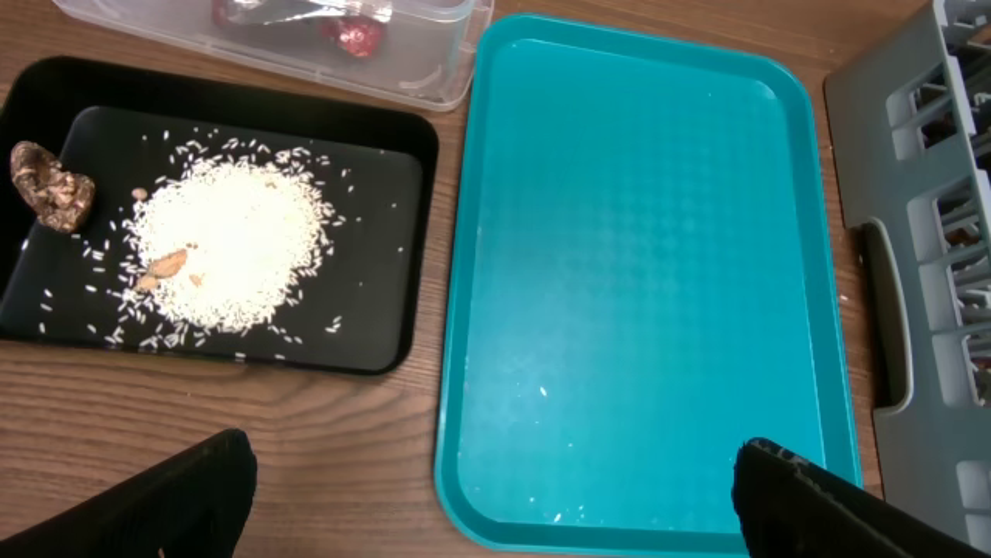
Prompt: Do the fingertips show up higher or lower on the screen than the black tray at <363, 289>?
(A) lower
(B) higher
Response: A

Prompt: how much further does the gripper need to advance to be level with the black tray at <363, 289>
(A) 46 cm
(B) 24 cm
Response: B

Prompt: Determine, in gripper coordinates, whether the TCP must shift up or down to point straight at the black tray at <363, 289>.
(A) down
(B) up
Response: A

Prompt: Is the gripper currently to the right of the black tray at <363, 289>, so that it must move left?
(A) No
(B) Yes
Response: B

